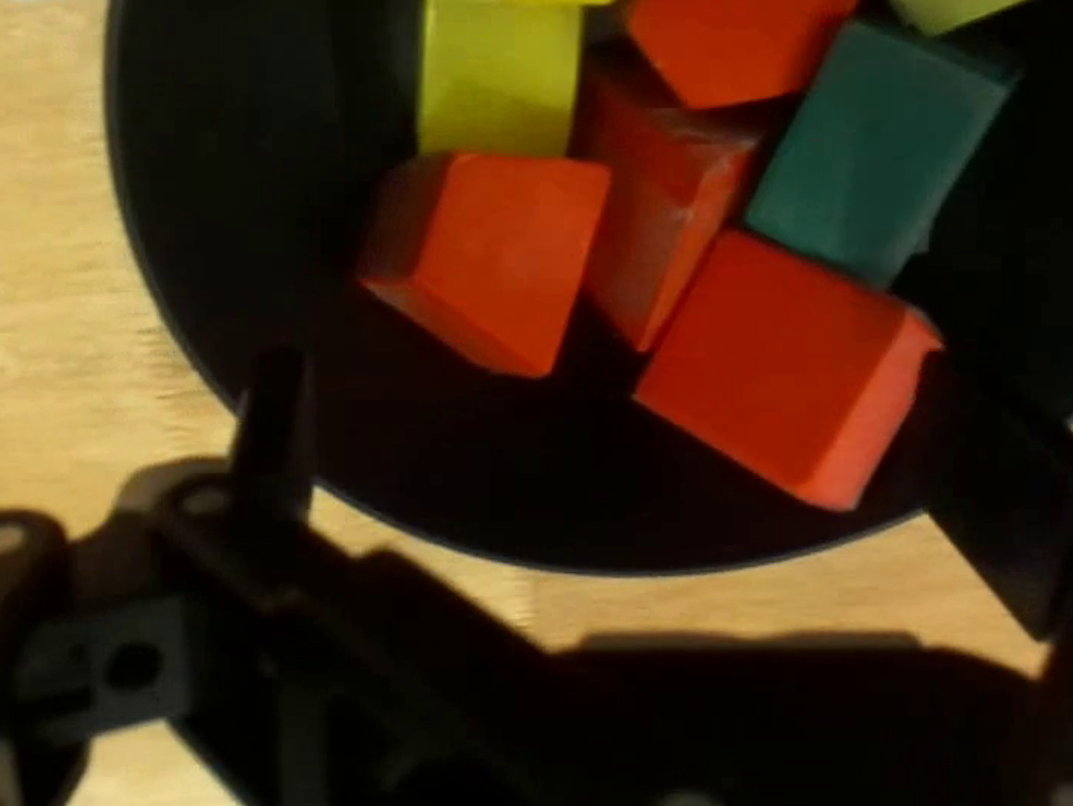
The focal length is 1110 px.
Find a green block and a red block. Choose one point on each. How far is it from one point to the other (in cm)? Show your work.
Green block: at (874, 145), depth ~ 18.8 cm
Red block: at (769, 368), depth ~ 19.8 cm
Difference across the image ~ 4.1 cm
Depth difference = 19.8 - 18.8 = 1.0 cm
Total distance = sqrt(difference across the image**2 + depth difference**2) = sqrt(4.1**2 + 1.0**2) = 4.2 cm
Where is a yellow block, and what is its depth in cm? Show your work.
Location: (499, 69)
Edge pixels: (422, 59), (578, 71)
Apparent span = sqrt((578 - 422)**2 + (71 - 59)**2) = 156 px
Real span ~ 2.8 cm
Distance from the camera = focal length * real span / apparent span = 1110 * 2.8 / 156 = 19.9 cm
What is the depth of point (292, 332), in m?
0.204
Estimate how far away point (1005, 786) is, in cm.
7.2
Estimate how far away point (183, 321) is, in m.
0.179
